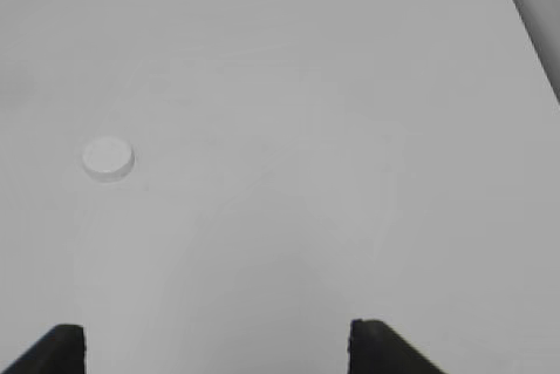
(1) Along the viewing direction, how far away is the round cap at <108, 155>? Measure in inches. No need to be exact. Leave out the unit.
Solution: 18
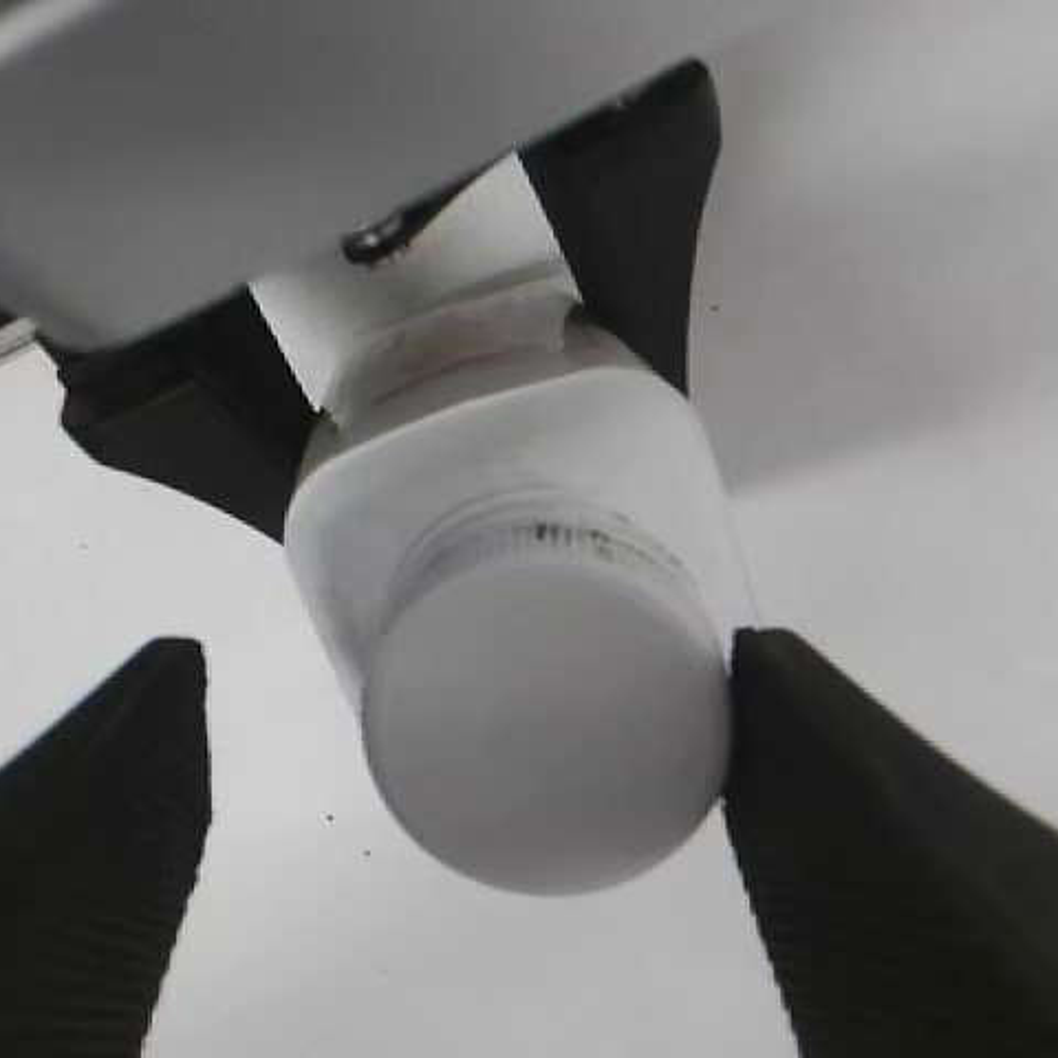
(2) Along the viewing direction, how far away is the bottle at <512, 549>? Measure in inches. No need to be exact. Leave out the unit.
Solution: 4
